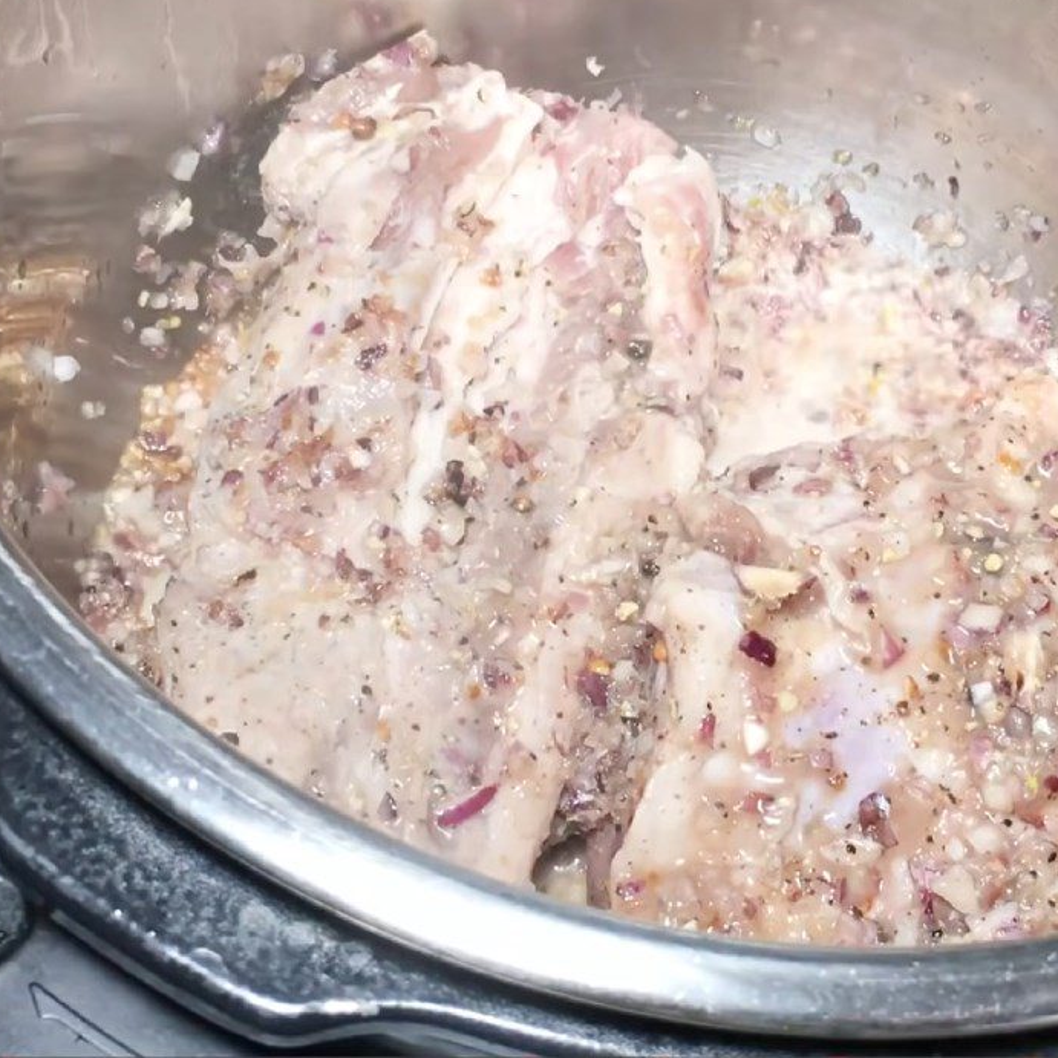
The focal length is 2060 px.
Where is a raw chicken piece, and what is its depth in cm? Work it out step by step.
Location: (429, 455)
Edges: (343, 804), (515, 94)
Size in the image = sqrt((515 - 343)^2 + (804 - 94)^2) = 731 px
Real size ≈ 11.5 cm
Distance from the camera = focal length * real size / size in the image = 2060 * 11.5 / 731 = 32.4 cm
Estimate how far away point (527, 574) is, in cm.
31.8
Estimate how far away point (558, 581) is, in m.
0.317
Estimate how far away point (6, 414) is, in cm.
31.8
